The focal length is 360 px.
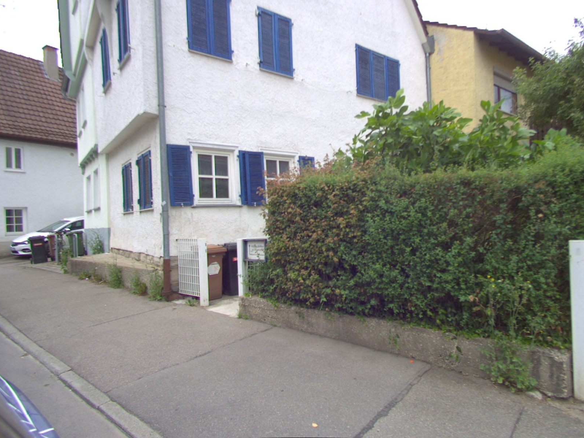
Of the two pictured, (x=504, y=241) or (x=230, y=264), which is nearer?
(x=504, y=241)

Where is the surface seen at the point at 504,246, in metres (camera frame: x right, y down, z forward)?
(1.79, 0.23, 3.01)

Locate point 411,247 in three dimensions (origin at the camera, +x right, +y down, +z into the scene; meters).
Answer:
(1.10, 0.25, 3.30)

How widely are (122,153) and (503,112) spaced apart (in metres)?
8.07

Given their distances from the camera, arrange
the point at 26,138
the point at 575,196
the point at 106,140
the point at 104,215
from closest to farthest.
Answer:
the point at 575,196
the point at 106,140
the point at 104,215
the point at 26,138

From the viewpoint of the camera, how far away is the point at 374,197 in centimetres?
354

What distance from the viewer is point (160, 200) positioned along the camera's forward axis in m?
6.37

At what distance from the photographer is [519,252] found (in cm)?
282

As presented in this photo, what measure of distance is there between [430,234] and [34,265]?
13.6 m

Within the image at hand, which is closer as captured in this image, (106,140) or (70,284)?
(70,284)

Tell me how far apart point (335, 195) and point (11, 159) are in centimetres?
2005

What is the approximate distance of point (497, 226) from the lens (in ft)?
9.60

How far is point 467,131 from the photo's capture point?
12.4 feet

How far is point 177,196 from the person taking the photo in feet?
21.1

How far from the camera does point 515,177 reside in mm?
2831

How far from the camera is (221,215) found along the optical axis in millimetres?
6950

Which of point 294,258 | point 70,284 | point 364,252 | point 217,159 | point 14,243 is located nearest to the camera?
point 364,252

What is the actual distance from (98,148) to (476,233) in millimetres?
10009

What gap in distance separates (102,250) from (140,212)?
13.7 ft

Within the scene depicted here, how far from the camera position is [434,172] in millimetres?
3221

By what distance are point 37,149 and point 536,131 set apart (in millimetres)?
19009

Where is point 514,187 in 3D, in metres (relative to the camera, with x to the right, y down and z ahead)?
(1.74, -0.24, 2.77)

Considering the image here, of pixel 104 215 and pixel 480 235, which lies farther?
pixel 104 215
